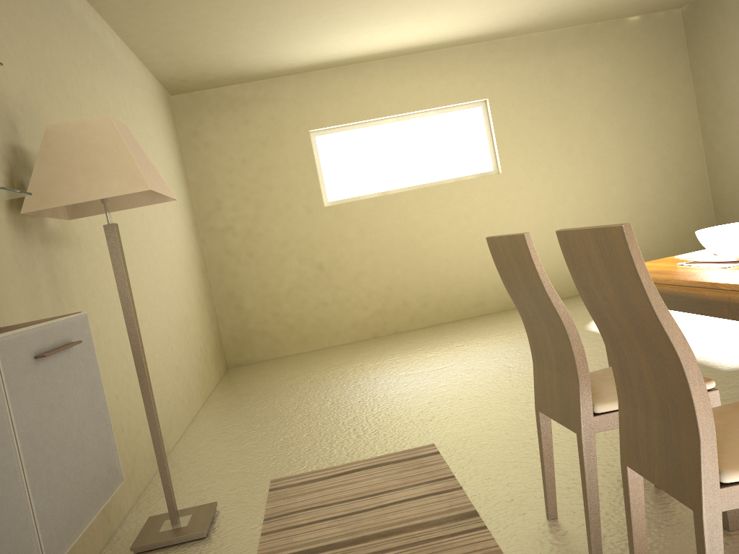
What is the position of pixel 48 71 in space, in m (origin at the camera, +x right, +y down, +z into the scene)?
(-1.63, -1.04, 3.25)

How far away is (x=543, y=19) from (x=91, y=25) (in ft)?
14.8

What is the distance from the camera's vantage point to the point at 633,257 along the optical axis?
129 cm

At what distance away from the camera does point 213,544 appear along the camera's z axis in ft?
8.46

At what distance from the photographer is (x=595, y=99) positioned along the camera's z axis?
725 cm

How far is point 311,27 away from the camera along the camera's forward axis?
5578mm

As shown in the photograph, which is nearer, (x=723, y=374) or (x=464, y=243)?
(x=723, y=374)

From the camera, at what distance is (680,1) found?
7043 millimetres

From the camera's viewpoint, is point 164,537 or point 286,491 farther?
point 286,491

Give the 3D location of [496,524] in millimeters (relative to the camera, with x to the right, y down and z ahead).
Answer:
(453, 885, 2292)

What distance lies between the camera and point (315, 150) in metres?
7.07

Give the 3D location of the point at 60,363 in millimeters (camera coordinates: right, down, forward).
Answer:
(-851, 237, 1762)

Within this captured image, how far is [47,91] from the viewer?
3.18 meters

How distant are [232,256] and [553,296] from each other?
5.46 m

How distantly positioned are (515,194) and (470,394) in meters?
3.70

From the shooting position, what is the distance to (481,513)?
240 centimetres

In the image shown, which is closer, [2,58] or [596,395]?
[596,395]

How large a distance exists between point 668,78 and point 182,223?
222 inches

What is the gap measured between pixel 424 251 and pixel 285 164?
1.80 meters

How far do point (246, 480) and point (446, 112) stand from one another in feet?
16.7

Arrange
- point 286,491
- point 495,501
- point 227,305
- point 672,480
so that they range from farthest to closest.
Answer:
point 227,305
point 286,491
point 495,501
point 672,480

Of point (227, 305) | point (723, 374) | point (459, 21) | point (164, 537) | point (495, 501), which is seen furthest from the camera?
point (227, 305)

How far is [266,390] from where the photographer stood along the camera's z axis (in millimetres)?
5428
